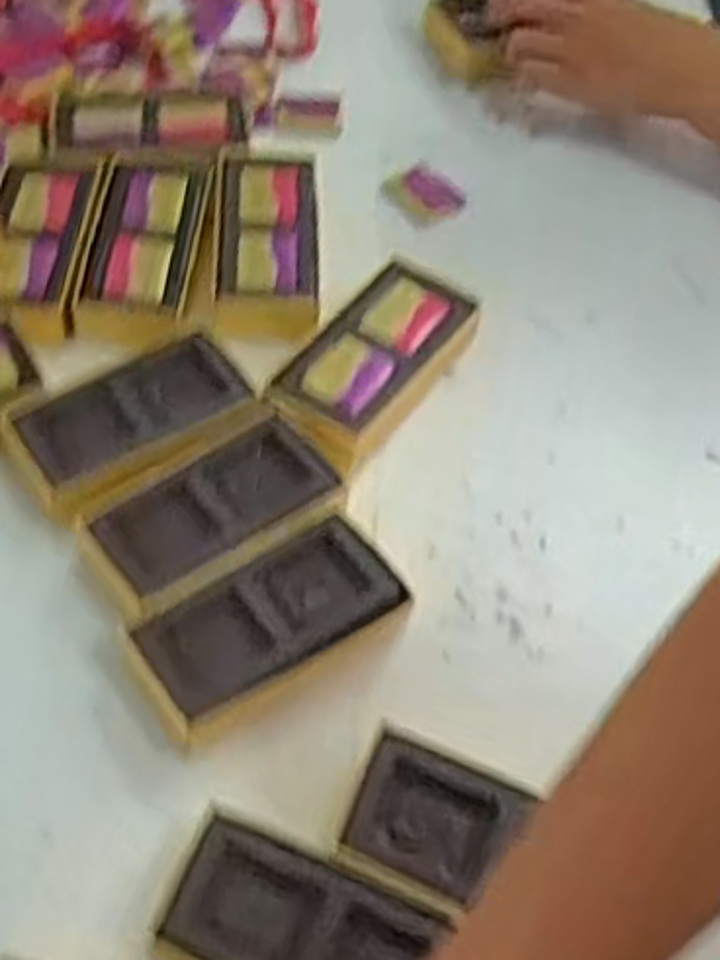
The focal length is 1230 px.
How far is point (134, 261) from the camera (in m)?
0.637
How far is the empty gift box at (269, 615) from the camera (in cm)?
52.2
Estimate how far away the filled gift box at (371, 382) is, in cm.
60.6
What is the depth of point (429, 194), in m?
0.699
